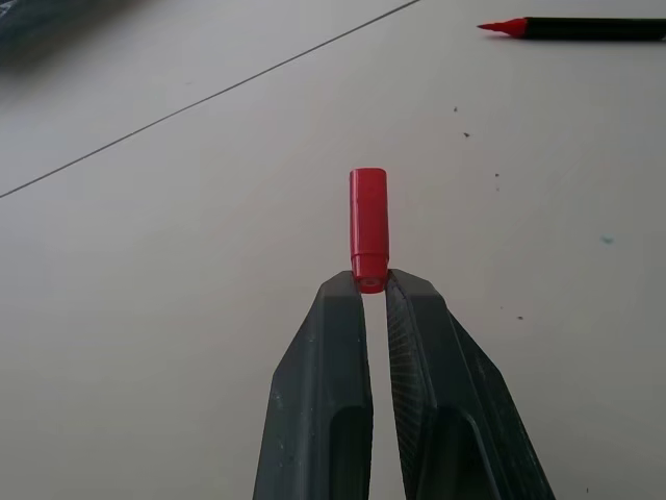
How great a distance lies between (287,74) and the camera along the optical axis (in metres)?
0.217

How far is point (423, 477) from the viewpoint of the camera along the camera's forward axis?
64mm

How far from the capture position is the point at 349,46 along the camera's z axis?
8.99 inches

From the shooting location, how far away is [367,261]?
0.319 feet

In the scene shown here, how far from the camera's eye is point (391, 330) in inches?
3.40

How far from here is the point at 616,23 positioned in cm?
21.2

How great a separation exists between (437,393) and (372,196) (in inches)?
2.16

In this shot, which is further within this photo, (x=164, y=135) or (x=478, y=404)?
(x=164, y=135)

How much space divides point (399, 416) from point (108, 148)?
0.193 m

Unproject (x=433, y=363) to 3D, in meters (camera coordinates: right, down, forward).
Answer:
(0.015, 0.017, 0.064)

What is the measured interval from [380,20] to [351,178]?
0.180 m

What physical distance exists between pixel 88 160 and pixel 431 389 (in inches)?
7.88

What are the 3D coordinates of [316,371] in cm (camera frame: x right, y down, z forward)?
(-0.3, 1.8, 6.3)

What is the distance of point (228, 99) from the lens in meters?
0.209

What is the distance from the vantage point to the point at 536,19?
0.712 feet

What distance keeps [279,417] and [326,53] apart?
0.695 ft

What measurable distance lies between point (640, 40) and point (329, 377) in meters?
0.258

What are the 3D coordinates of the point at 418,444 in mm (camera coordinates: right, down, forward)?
(13, 29, 62)

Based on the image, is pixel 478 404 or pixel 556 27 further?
pixel 556 27

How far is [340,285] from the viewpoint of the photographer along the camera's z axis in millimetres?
87
